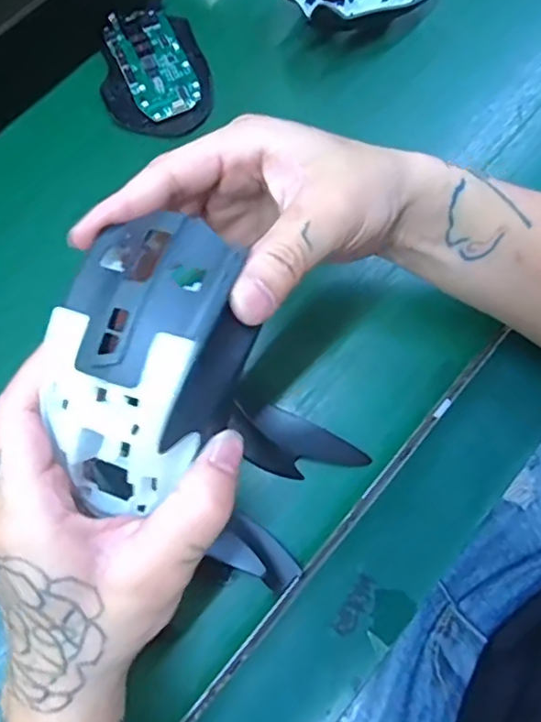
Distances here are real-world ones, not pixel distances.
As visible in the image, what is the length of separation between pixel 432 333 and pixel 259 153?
0.187 meters

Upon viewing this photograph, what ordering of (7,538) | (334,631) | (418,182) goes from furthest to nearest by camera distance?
1. (334,631)
2. (418,182)
3. (7,538)

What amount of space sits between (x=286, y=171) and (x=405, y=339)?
171 mm

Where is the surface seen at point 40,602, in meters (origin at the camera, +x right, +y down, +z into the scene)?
(-0.077, 0.080, 0.201)

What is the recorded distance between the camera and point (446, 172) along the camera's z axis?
0.257 metres

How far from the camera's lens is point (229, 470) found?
0.214 meters

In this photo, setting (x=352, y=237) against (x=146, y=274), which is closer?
(x=146, y=274)

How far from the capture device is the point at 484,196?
0.263m

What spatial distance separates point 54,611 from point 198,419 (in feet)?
0.262

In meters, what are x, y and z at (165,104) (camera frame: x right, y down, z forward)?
(-0.071, -0.173, 0.372)

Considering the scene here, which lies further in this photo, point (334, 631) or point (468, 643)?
point (468, 643)

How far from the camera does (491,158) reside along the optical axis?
379 millimetres

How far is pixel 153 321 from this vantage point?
0.644 feet

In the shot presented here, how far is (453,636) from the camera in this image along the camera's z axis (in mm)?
421

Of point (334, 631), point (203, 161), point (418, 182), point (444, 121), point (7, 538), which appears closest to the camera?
point (7, 538)

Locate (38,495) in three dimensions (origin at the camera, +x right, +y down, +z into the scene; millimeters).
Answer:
(-78, 44, 197)

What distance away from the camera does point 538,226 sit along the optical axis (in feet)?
0.896

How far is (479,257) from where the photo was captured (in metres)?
0.276

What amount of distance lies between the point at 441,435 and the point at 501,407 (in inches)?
1.51

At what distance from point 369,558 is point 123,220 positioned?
21.8cm

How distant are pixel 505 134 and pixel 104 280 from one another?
0.305m

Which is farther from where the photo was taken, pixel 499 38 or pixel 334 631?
pixel 499 38

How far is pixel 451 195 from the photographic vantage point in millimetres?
259
